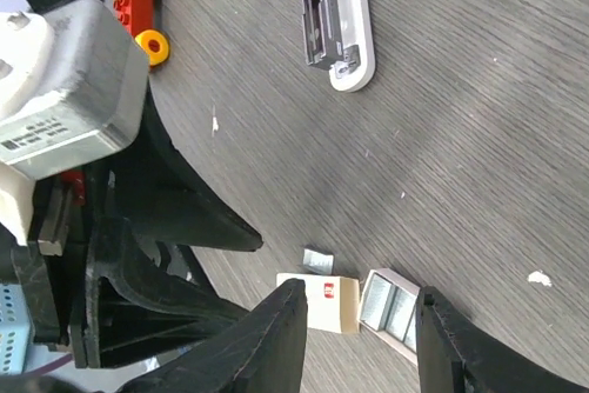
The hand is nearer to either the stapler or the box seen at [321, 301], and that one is the box.
